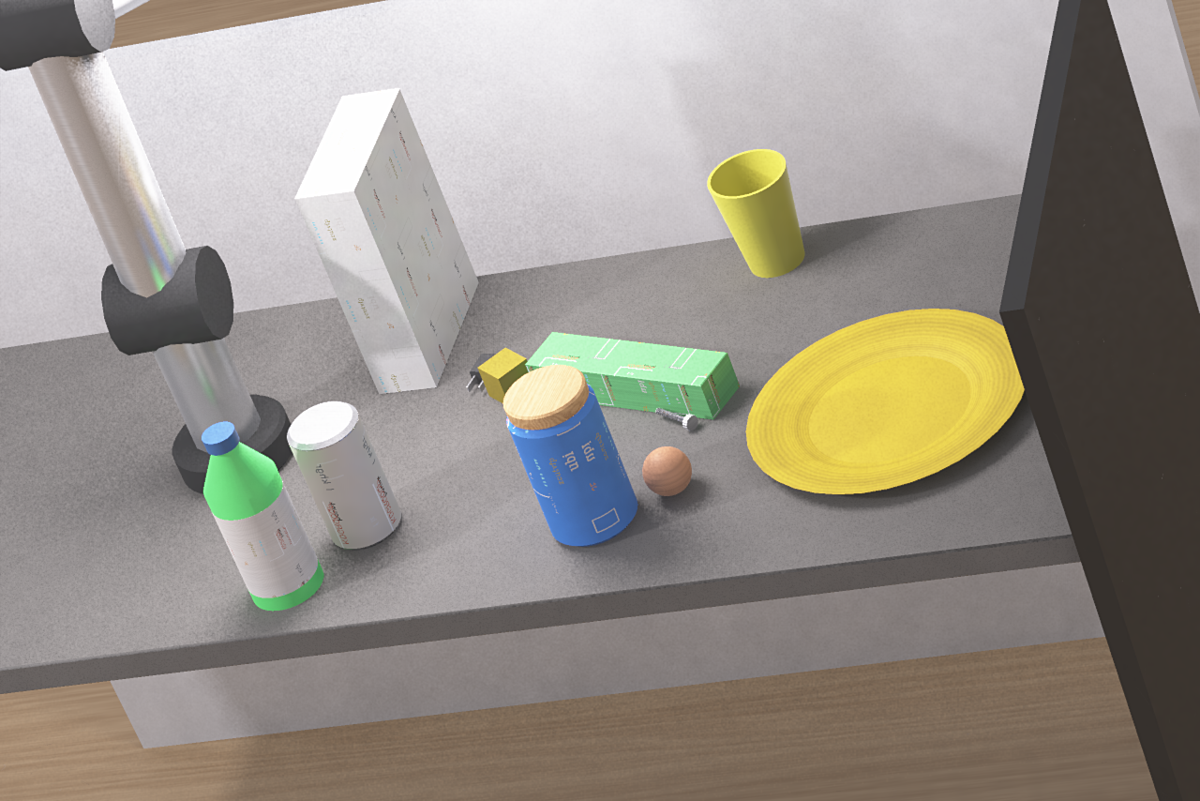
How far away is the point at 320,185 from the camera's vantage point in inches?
157.44

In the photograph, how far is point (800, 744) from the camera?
468.0 centimetres

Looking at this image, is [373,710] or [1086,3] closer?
[1086,3]

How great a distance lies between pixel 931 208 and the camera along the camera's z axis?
4.08 meters

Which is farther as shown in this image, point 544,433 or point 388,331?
point 388,331

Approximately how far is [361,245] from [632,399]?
284mm

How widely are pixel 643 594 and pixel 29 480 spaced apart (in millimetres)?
720

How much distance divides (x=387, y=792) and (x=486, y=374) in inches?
36.28

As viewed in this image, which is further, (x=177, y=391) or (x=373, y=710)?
(x=373, y=710)

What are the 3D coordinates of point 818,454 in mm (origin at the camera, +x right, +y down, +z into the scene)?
(188, 46, 3825)

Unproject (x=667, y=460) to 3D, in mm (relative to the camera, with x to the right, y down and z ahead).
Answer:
(57, 51, 3828)

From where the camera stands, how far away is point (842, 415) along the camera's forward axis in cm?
386.1

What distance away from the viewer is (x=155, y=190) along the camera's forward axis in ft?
12.91

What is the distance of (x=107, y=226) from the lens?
3.93 metres

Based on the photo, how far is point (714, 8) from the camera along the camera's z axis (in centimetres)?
425.8

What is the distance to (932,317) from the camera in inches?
154.27

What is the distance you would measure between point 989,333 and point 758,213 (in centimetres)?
26.8

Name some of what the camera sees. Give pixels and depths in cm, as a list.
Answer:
- cup [759,210]: 401.8 cm
- box [644,373]: 394.2 cm
